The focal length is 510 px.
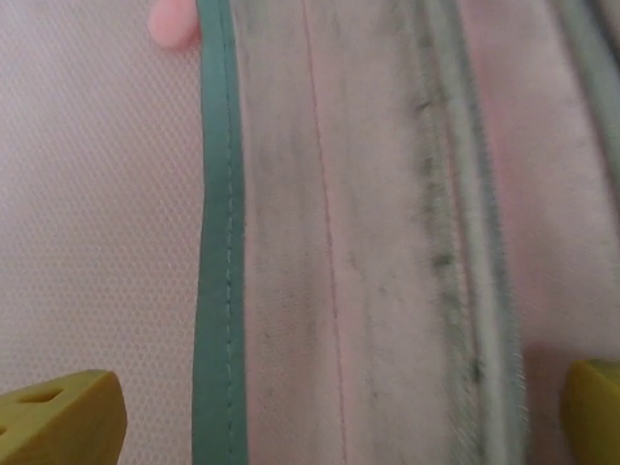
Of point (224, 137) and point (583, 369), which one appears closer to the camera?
point (583, 369)

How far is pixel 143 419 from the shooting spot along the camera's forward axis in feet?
0.415

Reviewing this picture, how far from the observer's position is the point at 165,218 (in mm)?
132

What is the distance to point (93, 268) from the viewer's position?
0.453ft

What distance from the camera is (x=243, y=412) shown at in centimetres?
11.6

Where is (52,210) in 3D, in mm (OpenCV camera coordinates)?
(-72, -6, 144)

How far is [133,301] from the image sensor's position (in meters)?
0.133

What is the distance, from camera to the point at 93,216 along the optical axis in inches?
5.49

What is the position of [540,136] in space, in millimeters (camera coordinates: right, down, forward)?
(46, -19, 98)

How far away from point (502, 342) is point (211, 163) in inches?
3.13

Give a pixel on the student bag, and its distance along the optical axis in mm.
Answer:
(352, 218), 106 mm

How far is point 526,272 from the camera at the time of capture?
9.6cm

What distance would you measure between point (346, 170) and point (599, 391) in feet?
0.202

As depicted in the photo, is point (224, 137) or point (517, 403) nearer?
point (517, 403)

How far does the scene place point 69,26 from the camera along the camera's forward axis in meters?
0.150

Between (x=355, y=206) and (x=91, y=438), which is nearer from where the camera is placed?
(x=91, y=438)

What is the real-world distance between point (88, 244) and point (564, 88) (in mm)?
123

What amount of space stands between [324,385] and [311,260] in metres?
0.026
